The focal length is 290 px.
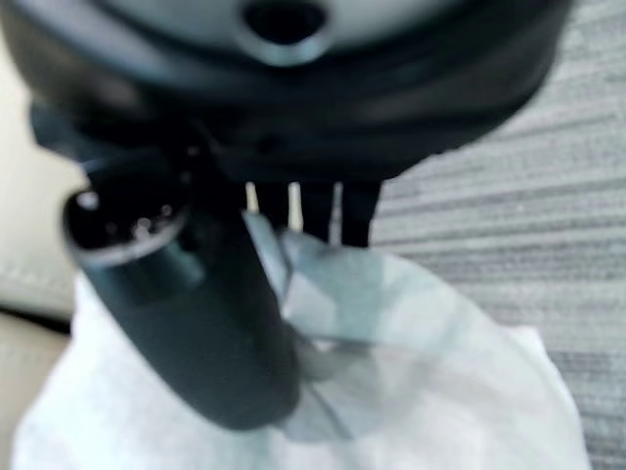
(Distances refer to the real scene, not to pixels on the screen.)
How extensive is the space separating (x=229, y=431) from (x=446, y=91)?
123 millimetres

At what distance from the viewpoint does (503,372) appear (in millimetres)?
134

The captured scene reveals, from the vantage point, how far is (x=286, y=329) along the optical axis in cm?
10.0

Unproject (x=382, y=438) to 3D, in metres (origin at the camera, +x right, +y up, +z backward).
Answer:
(0.027, -0.073, -0.112)

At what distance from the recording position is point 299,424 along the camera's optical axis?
0.363ft

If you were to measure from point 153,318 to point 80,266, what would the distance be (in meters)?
0.017

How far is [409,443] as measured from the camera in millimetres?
113

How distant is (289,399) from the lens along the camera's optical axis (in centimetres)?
10.3

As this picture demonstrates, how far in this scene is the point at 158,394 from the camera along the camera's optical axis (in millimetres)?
114

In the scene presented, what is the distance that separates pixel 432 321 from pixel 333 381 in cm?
5.1

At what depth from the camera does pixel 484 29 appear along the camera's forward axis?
4.2 cm

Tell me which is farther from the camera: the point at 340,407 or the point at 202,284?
the point at 340,407

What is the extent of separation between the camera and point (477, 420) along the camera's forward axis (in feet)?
0.410

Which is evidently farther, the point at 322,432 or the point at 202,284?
the point at 322,432

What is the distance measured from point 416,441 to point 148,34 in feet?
0.469

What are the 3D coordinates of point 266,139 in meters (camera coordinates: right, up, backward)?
(-0.009, 0.020, -0.056)

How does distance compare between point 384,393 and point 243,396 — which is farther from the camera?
point 384,393
